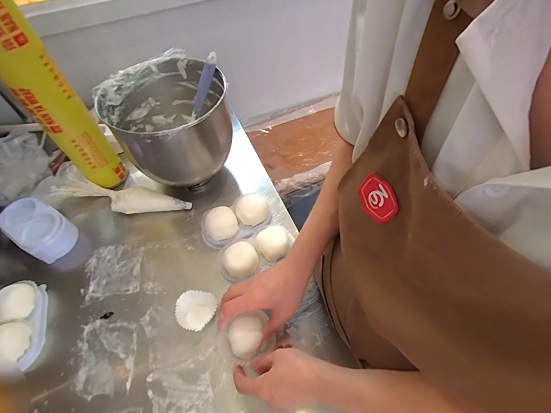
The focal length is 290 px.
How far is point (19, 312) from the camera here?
498mm

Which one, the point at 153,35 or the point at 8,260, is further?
the point at 153,35

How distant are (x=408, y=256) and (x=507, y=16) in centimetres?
15.7

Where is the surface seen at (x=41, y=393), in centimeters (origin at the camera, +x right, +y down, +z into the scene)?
(-35.6, 28.5, 44.7)

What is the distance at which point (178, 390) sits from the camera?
44.3cm

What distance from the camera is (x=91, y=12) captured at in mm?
749

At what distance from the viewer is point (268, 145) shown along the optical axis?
1134 millimetres

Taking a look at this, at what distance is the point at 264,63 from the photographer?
1.129 m

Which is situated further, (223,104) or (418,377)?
(223,104)

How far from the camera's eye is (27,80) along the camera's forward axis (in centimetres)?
47.1

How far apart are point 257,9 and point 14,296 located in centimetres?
95.1

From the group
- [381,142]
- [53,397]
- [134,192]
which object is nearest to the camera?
[381,142]

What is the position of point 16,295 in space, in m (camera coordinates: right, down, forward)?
(-0.447, 0.153, 0.508)

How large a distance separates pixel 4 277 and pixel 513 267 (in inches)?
33.63

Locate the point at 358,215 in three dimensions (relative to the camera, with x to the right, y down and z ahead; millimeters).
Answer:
(79, 8, 280)

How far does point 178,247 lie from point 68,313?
21.8 cm

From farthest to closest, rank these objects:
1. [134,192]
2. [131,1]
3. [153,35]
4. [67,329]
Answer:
[153,35], [131,1], [134,192], [67,329]

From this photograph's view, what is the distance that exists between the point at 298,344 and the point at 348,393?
0.565ft

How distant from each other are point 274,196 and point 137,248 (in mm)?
302

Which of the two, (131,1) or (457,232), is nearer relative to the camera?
(457,232)

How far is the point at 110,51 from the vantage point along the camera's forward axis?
86.7cm

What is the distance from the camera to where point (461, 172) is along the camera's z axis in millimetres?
179

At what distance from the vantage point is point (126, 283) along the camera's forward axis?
54.7 centimetres
